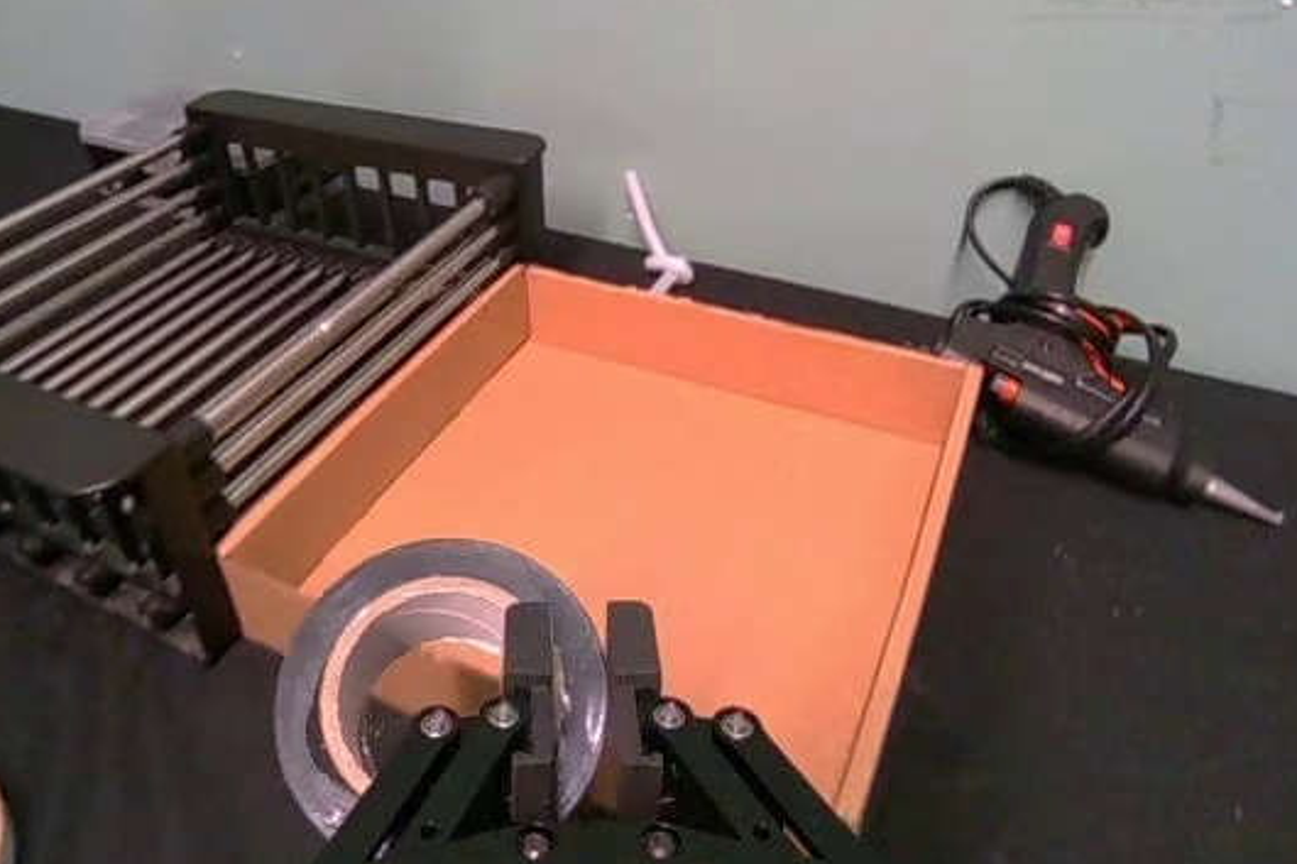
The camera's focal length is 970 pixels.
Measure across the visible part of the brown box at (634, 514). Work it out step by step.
Physical size ≈ 20.0 cm
Edges: (336, 429), (922, 596)
Size in the image = √((922 - 336)² + (596 - 429)²) = 609 px
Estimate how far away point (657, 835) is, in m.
0.12
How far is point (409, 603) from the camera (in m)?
0.18
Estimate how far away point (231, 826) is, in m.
0.27
